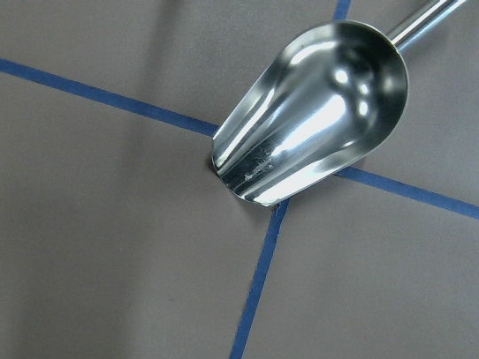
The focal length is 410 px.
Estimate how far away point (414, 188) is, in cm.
33.7
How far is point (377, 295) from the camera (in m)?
0.34
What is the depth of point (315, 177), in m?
0.31
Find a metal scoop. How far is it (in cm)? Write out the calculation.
Position in the image: (329, 99)
Endpoints: (289, 45), (390, 131)
Size in pixels = √((390 - 289)² + (131 - 45)²) = 133 px
Actual size ≈ 9.7 cm
Distance from the camera = focal length · actual size / size in pixels = 410 · 9.7 / 133 = 29.9 cm
